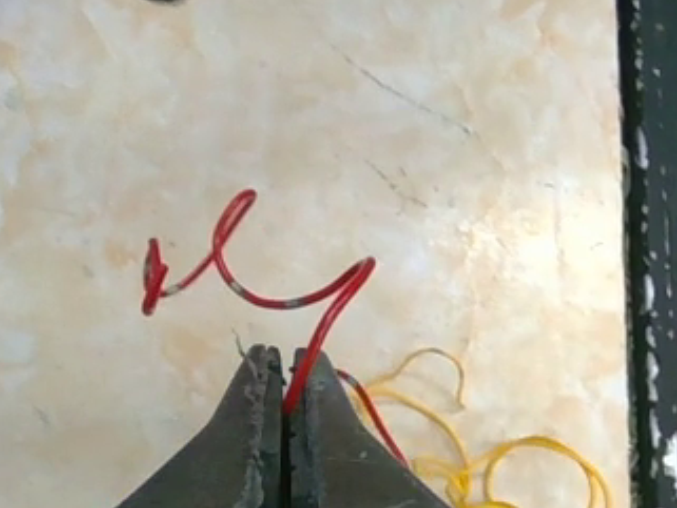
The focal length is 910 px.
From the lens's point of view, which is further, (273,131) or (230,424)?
(273,131)

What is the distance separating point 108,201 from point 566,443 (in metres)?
0.211

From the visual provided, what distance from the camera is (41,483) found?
0.346m

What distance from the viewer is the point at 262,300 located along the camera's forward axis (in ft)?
1.215

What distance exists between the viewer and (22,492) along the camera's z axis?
1.132 feet

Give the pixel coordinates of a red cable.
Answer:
(262, 302)

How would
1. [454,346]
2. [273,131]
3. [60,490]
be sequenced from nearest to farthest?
[60,490]
[454,346]
[273,131]

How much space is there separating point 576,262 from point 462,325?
0.055 metres

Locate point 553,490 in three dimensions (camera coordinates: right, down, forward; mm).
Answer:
(82, 91, 354)

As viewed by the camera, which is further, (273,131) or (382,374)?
(273,131)

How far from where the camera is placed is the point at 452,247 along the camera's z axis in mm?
381

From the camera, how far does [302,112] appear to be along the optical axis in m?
0.397

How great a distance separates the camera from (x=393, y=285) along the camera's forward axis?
0.376 metres

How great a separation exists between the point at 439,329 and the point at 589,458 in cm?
7.6

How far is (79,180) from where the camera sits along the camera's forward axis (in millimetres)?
384

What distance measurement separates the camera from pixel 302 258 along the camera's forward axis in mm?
377

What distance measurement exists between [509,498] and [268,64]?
20.8 cm

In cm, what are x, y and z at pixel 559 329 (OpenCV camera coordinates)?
(8.9, 3.1, 37.3)
